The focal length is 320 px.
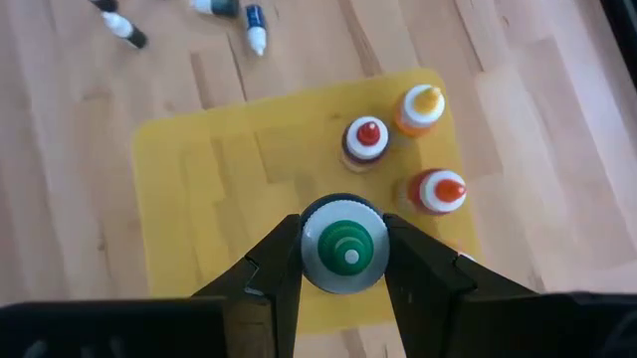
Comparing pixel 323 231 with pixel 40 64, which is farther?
pixel 40 64

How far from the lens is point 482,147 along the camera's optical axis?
30.8 cm

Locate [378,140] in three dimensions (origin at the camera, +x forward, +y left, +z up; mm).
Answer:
(214, -41, 23)

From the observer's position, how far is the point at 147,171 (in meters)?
0.326

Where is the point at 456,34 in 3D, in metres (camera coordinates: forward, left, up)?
(0.317, -0.138, 0.140)

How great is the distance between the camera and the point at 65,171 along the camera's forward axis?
33.0cm

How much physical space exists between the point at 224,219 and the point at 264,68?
15.6cm

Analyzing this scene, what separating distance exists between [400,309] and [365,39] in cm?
29.0

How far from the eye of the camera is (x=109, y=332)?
35mm

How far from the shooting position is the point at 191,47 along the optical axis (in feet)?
1.093

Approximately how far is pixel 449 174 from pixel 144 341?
8.12 inches

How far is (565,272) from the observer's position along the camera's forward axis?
0.294 metres

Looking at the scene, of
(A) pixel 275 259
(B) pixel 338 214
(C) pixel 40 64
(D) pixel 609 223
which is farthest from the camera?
(C) pixel 40 64

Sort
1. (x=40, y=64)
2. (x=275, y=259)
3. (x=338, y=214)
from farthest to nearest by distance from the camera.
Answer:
(x=40, y=64) → (x=338, y=214) → (x=275, y=259)

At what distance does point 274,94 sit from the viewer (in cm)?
32.4

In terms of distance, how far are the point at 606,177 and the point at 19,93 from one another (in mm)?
594

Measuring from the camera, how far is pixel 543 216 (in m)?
0.299

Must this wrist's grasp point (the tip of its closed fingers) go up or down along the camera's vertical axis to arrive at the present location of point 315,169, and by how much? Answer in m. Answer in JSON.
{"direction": "up", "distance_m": 0.025}

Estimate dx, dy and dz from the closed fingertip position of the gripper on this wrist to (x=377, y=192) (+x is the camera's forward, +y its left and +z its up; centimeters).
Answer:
(20.1, -4.8, 0.3)

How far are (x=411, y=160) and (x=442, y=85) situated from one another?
0.264 feet

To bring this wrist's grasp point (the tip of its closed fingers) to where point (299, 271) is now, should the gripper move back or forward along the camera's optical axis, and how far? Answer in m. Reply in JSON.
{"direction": "back", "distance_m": 0.022}

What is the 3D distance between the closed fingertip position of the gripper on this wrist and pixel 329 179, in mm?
205

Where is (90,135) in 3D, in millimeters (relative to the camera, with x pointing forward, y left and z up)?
(332, 235, 42)

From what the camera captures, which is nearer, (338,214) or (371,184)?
(338,214)

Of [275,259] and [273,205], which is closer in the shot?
[275,259]

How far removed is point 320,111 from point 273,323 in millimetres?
275

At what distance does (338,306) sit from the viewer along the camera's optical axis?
11.93 inches
